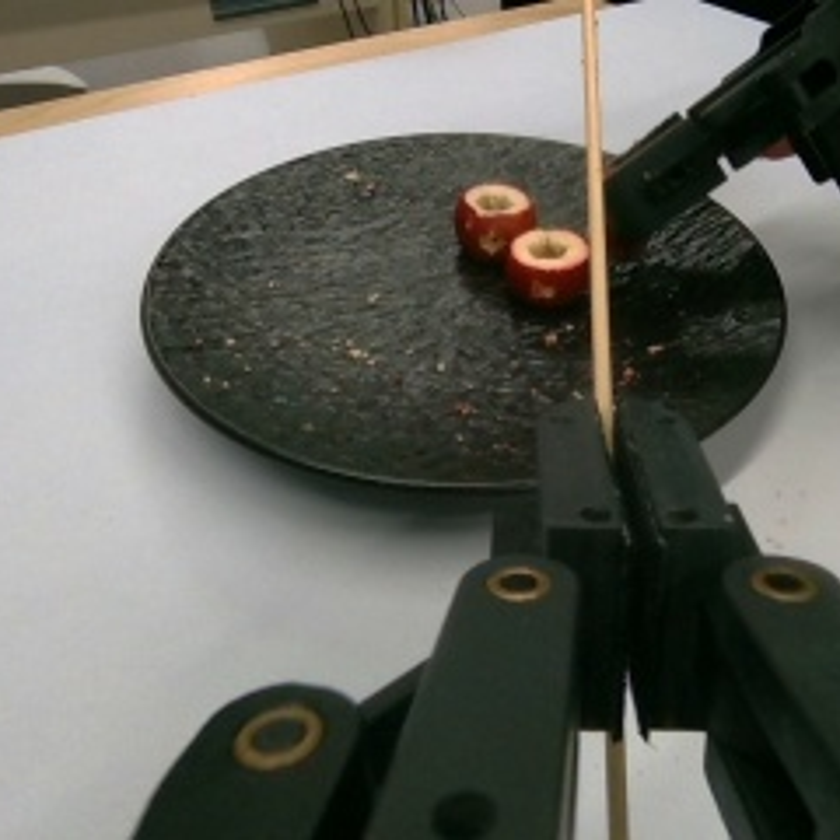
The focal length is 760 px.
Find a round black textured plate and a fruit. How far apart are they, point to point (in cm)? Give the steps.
Round black textured plate: pixel (344, 341), depth ≈ 24.0 cm
Fruit: pixel (495, 208), depth ≈ 28.4 cm
Offset in the image plane ≈ 7.1 cm
Depth offset = 28.4 − 24.0 = 4.4 cm
Straight-line distance = √(offset in the image plane² + depth offset²) = √(7.1² + 4.4²) = 8.4 cm
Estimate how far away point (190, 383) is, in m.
0.204
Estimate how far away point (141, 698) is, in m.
0.163
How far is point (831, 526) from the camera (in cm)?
20.8
